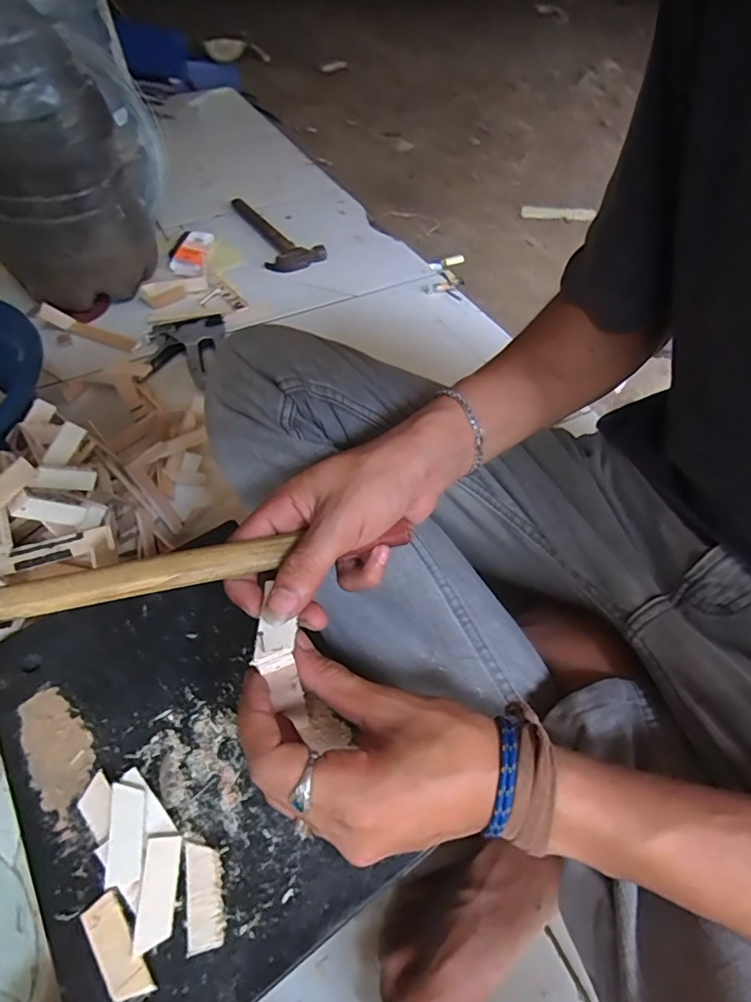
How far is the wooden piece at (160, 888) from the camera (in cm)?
28.6
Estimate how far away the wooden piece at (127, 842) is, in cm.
30.1
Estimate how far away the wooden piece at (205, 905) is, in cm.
28.9
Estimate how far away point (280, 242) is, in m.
0.99
